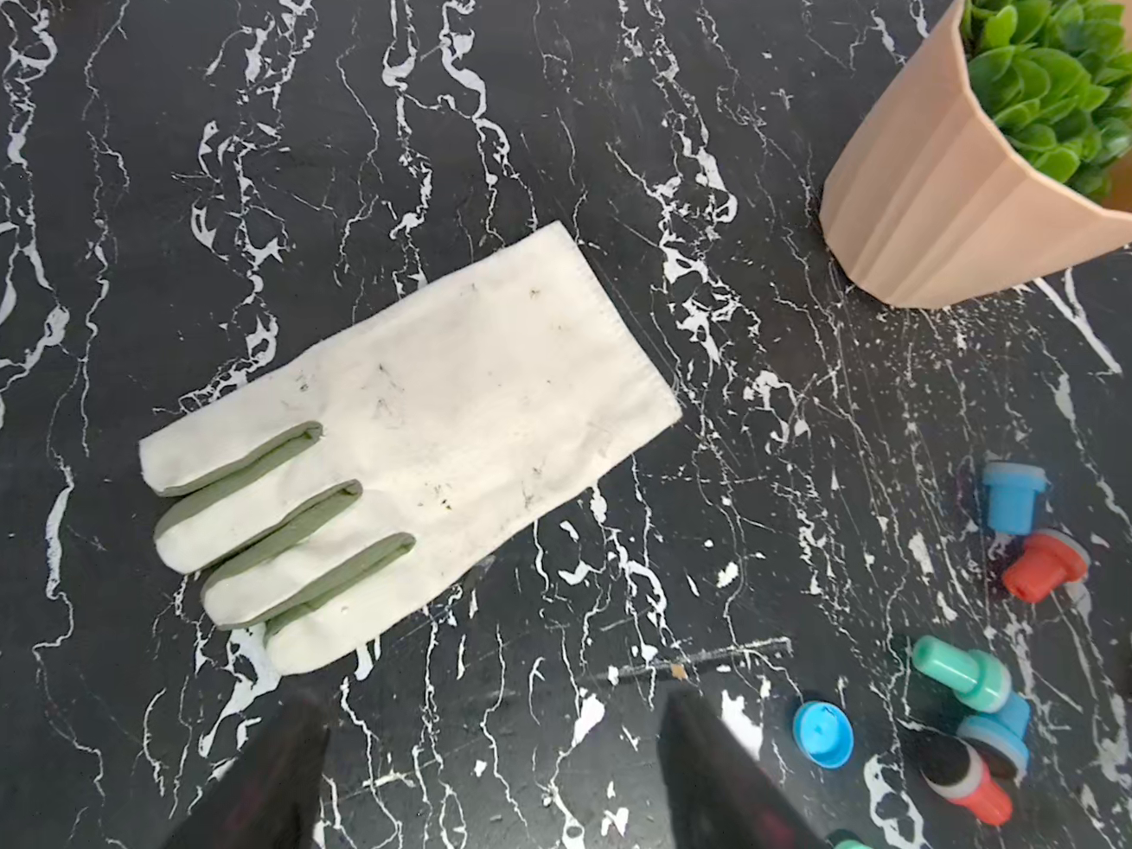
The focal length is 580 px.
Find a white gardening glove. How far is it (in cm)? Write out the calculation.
Location: (444, 420)
Edge pixels: (242, 548), (629, 333)
Size in pixels = √((629 − 242)² + (548 − 333)²) = 443 px
Real size ≈ 22.5 cm
Distance from the camera = focal length × real size / size in pixels = 580 × 22.5 / 443 = 29.5 cm
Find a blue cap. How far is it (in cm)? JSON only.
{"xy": [820, 719], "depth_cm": 28.5}
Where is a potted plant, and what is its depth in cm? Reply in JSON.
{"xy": [969, 201], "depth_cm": 26.2}
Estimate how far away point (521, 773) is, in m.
0.27
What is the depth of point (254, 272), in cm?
32.2
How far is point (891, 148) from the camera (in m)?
0.29
